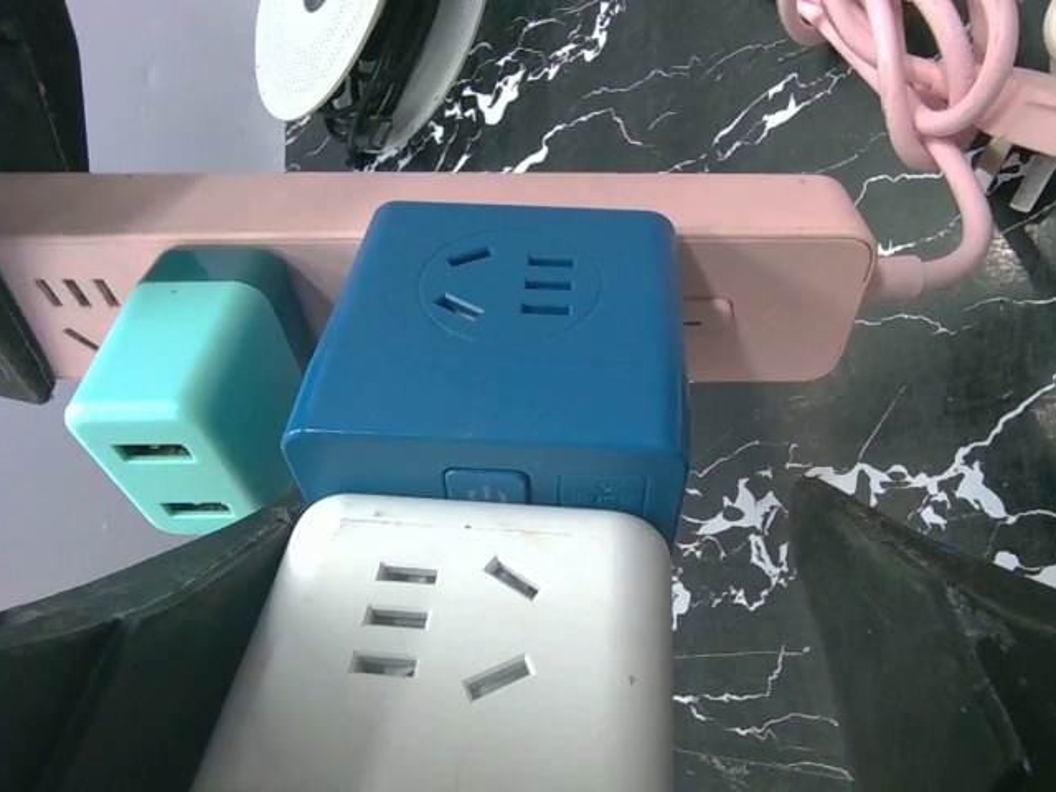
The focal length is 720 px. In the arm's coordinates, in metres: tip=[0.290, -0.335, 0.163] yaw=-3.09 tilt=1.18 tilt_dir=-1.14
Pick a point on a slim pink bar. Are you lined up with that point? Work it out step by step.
Slim pink bar: pixel (76, 230)
Going straight down, the gripper lands at: (859, 499)
Error right in the picture ≈ -0.064 m
Error up in the picture ≈ 0.050 m
Picture right, in the arm's axes = (cos(yaw), sin(yaw)) = (cos(-3.09), sin(-3.09)) = (-0.999, -0.052)
Picture up, in the arm's axes = (-sin(yaw), cos(yaw)) = (0.052, -0.999)
Move = error right × picture right + error up × picture up = -0.064 × (-0.999, -0.052) + 0.050 × (0.052, -0.999) = (0.067, -0.047) m
Goal = tip + move = (0.290, -0.335) + (0.067, -0.047) = (0.357, -0.382) m
Distance to move = √(0.067² + (-0.047)²) = 0.082 m
Lined up (within 0.02 m)? 0.082 ≥ 0.02, so no
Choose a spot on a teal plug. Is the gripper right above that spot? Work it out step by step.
Teal plug: pixel (179, 408)
Going straight down, the gripper lands at: (859, 499)
Error right in the picture ≈ -0.027 m
Error up in the picture ≈ 0.011 m
Picture right, in the arm's axes = (cos(yaw), sin(yaw)) = (cos(-3.09), sin(-3.09)) = (-0.999, -0.052)
Picture up, in the arm's axes = (-sin(yaw), cos(yaw)) = (0.052, -0.999)
Move = error right × picture right + error up × picture up = -0.027 × (-0.999, -0.052) + 0.011 × (0.052, -0.999) = (0.028, -0.010) m
Goal = tip + move = (0.290, -0.335) + (0.028, -0.010) = (0.318, -0.345) m
Distance to move = √(0.028² + (-0.010)²) = 0.030 m
Lined up (within 0.02 m)? 0.030 ≥ 0.02, so no
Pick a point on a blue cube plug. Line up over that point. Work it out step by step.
Blue cube plug: pixel (494, 391)
Going straight down, the gripper lands at: (859, 499)
Error right in the picture ≈ 0.025 m (as if seen from straight overhead; perspective puts the point's pixel left of the landing spot)
Error up in the picture ≈ 0.012 m
Picture right, in the arm's axes = (cos(yaw), sin(yaw)) = (cos(-3.09), sin(-3.09)) = (-0.999, -0.052)
Picture up, in the arm's axes = (-sin(yaw), cos(yaw)) = (0.052, -0.999)
Move = error right × picture right + error up × picture up = 0.025 × (-0.999, -0.052) + 0.012 × (0.052, -0.999) = (-0.024, -0.013) m
Goal = tip + move = (0.290, -0.335) + (-0.024, -0.013) = (0.266, -0.348) m
Distance to move = √((-0.024)² + (-0.013)²) = 0.027 m
Lined up before moving (within 0.02 m)? 0.027 ≥ 0.02, so no
